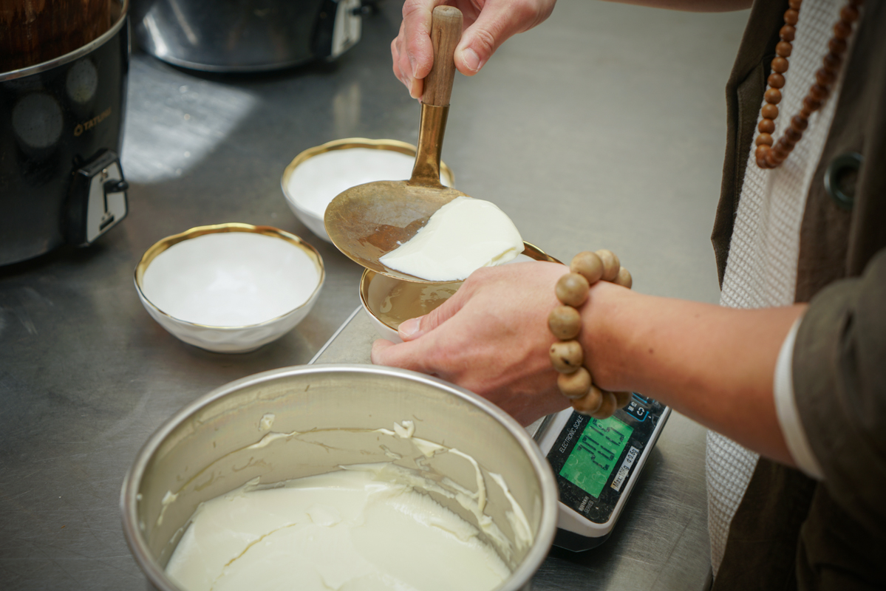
Prompt: Find which of the electronic kitchen scale seen at (597, 465) and the gold-colored ladle seen at (414, 198) lies farther from the camera.
Response: the gold-colored ladle

Prompt: Work out how far the white bowl with gold rim seen at (413, 296) is from the electronic kitchen scale seen at (597, 465).
Response: roughly 0.165 m

Prompt: distance camera the scoop of tofu pudding seen at (458, 243)
Response: roughly 0.592 m

Prompt: Estimate depth: the white bowl with gold rim seen at (413, 296).
Response: roughly 0.614 m

Prompt: What is the distance between the camera and the wooden beaded bracelet seen at (573, 326)?
Response: roughly 0.458 m

Prompt: What depth would a depth sensor at the camera report for the spot at pixel (720, 479)?
Response: roughly 0.526 m

Prompt: Say which is nearer to the lens: the spot at pixel (49, 103) or the spot at pixel (147, 136).
Response: the spot at pixel (49, 103)

